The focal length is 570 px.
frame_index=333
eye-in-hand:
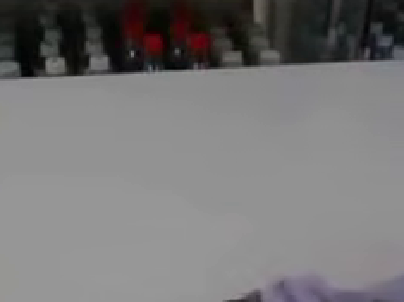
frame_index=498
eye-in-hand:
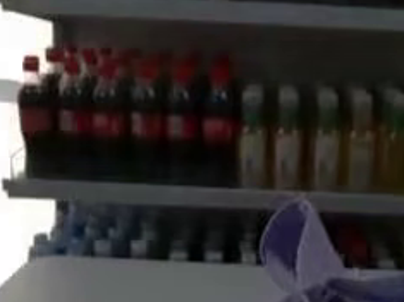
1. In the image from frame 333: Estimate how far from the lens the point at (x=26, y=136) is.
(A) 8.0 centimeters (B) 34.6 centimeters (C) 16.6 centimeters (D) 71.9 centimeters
(B) 34.6 centimeters
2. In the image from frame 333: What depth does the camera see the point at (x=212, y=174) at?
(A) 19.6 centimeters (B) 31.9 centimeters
(B) 31.9 centimeters
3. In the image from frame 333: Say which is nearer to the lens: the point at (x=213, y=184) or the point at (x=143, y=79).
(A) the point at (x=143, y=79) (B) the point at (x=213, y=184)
(B) the point at (x=213, y=184)
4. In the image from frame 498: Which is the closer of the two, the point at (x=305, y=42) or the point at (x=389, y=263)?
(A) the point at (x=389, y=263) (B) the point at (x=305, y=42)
(A) the point at (x=389, y=263)
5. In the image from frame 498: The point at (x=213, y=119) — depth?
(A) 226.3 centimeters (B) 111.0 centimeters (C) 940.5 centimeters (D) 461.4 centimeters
(B) 111.0 centimeters
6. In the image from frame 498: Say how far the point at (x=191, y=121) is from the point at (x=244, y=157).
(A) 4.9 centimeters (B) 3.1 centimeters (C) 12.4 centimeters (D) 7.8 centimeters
(C) 12.4 centimeters
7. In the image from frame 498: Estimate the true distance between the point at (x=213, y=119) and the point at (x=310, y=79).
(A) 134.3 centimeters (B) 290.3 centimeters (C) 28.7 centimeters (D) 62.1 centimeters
(C) 28.7 centimeters
